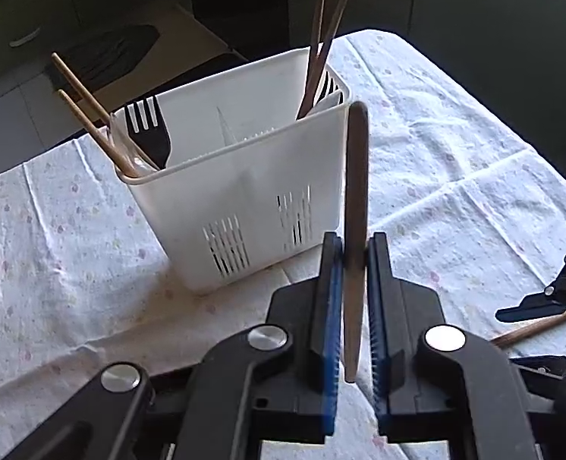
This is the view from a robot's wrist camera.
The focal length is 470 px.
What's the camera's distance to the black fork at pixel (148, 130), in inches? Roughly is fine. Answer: 12 in
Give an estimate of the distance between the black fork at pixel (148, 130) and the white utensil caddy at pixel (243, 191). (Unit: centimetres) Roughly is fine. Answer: 7 cm
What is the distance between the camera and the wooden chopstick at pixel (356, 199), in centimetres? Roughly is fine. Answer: 13 cm
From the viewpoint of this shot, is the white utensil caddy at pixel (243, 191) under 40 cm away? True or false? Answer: true
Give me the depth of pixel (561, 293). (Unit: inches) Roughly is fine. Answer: 11 in
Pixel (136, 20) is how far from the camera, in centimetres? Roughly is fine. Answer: 184 cm
